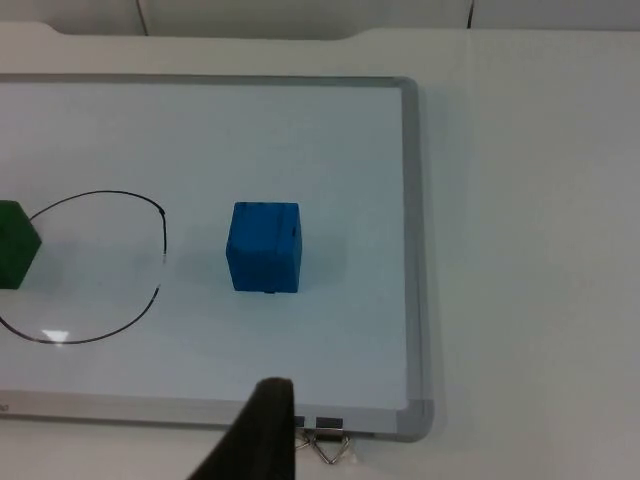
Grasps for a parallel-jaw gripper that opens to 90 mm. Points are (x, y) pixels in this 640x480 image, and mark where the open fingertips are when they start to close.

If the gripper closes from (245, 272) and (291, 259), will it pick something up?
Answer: No

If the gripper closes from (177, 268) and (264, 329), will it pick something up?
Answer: No

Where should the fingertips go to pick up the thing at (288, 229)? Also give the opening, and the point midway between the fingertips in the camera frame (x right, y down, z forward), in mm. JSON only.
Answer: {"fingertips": [[221, 252], [313, 253]], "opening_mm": 70, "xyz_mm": [-40, -4, 465]}

